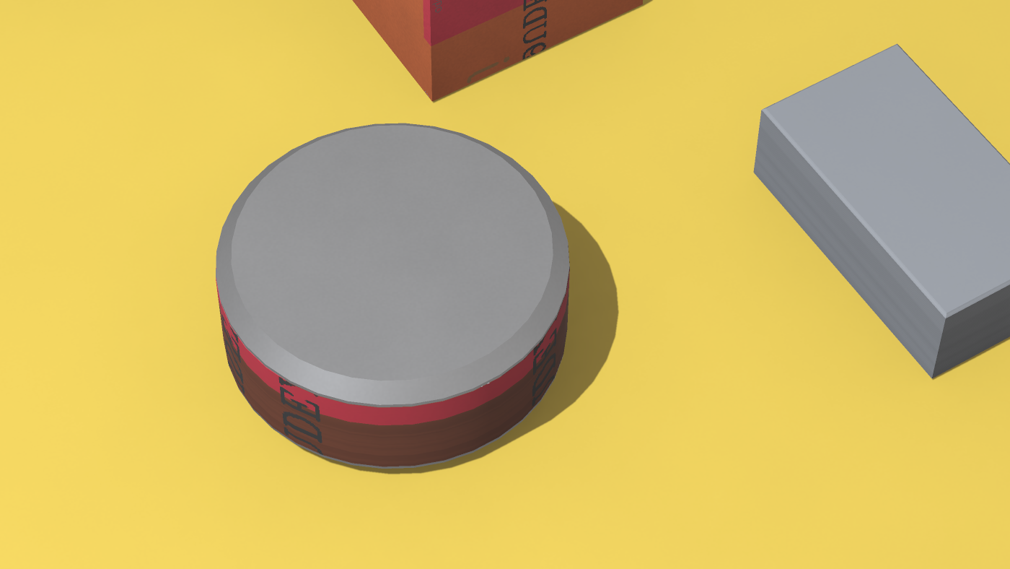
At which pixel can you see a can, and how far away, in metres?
(393, 294), 0.649 metres

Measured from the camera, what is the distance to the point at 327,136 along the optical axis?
0.679 meters

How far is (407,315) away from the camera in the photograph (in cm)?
64.5

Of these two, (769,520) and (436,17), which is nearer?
(769,520)

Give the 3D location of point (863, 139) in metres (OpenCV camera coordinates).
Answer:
(0.090, -0.036, 0.689)

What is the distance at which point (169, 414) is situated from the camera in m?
0.670

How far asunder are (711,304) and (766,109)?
0.051m

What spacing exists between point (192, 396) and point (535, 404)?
0.276ft

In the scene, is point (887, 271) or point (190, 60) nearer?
point (887, 271)

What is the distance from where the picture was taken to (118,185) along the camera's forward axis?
0.713m

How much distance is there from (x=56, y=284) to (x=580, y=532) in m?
0.150

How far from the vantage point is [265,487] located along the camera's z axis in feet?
2.158

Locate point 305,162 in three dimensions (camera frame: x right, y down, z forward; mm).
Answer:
(-49, -30, 673)

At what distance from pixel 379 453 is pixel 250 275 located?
0.171 feet

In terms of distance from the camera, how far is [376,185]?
66.8cm

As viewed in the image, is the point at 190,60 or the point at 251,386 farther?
the point at 190,60

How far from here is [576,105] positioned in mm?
730

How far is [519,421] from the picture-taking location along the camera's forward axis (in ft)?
2.177
